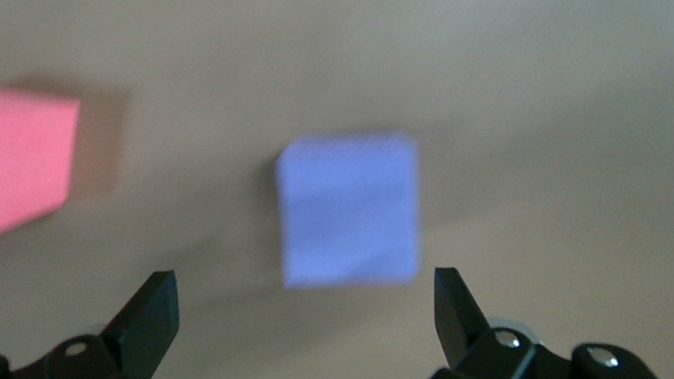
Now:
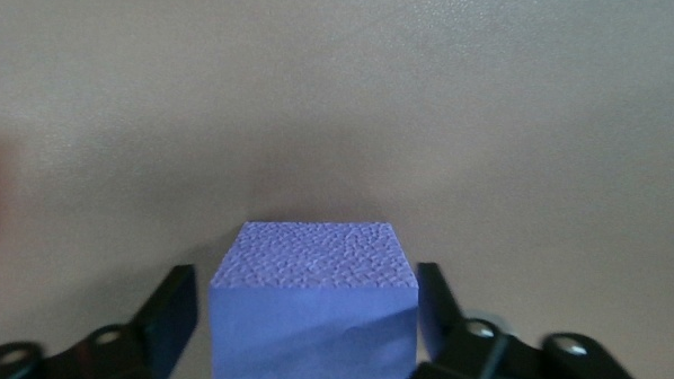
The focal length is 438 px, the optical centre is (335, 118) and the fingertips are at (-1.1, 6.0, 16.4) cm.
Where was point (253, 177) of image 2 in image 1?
[301, 105]
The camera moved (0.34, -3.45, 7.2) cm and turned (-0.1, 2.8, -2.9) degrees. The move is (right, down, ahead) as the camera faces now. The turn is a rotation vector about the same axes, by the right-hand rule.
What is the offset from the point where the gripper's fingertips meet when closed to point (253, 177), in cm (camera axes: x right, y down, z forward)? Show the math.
In image 1: (301, 105)
Lens distortion: small
Corrected for the turn = (301, 105) rotated by (0.1, -2.8, 2.9) degrees = (280, 102)
Shift in y = 102 - 177 = -75 px
Pixels from centre = 102 - 118 = -16 px
Depth = (focal length * move down - pixels from centre * move ahead) / shift = (438 * (-3.45) - (-16) * 7.2) / (-75) = (-1511.1 - (-115.2)) / (-75) = -1395.9 / (-75) = 18.6 cm
Right of the camera = (x - centre x) * depth / focal length = (253 - 335) * 18.6 / 438 = -3.5 cm
Down from the camera = (y - centre y) * depth / focal length = (177 - 118) * 18.6 / 438 = 2.5 cm
From the fingertips = (right, down, depth) - fingertips = (-3.5, 2.5, 18.6) - (-1.1, 6.0, 16.4) = (-2.4, -3.5, 2.2) cm
Between the fingers? no
